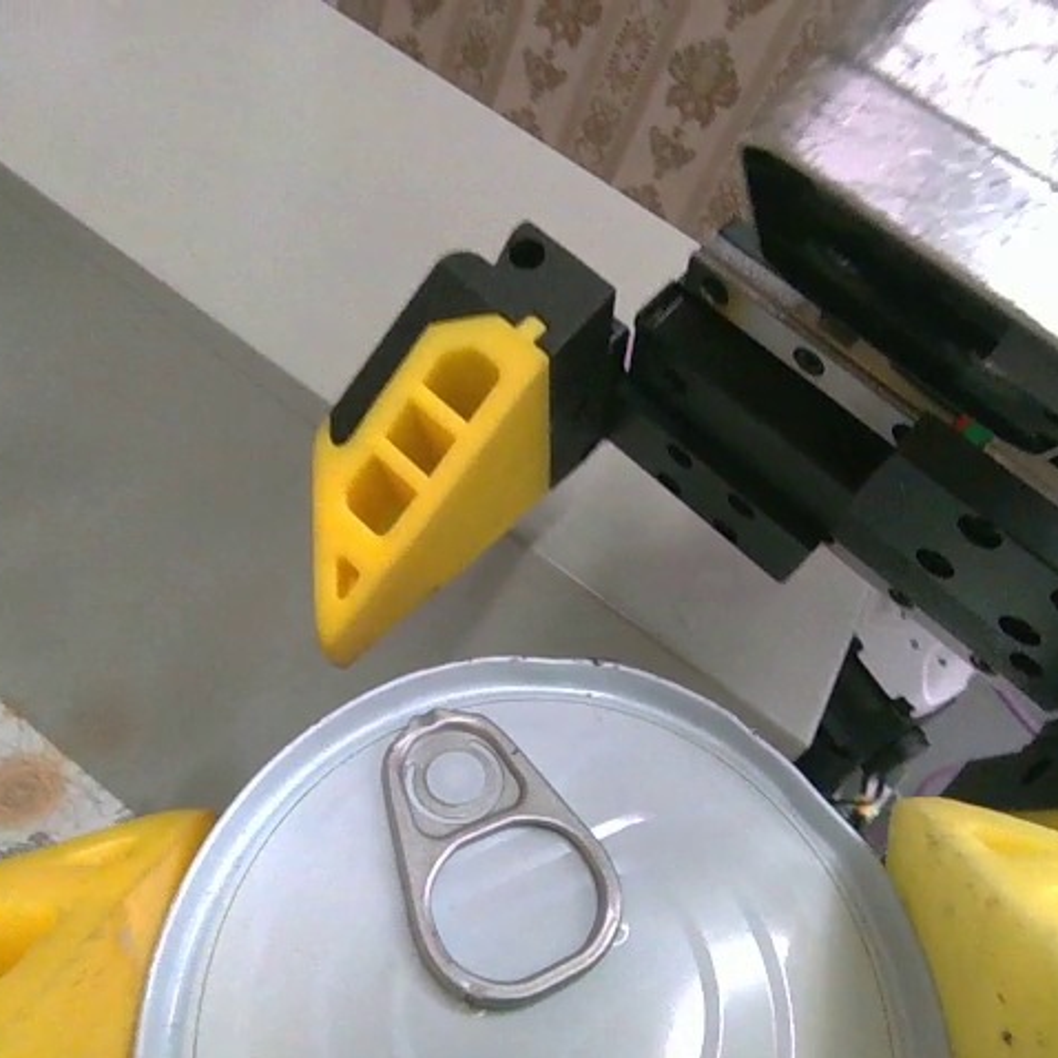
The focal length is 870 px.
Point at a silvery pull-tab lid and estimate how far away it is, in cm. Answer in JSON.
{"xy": [461, 784], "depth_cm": 9.0}
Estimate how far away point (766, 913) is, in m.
0.085
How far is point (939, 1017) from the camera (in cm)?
8.2
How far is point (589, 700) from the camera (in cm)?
10.1
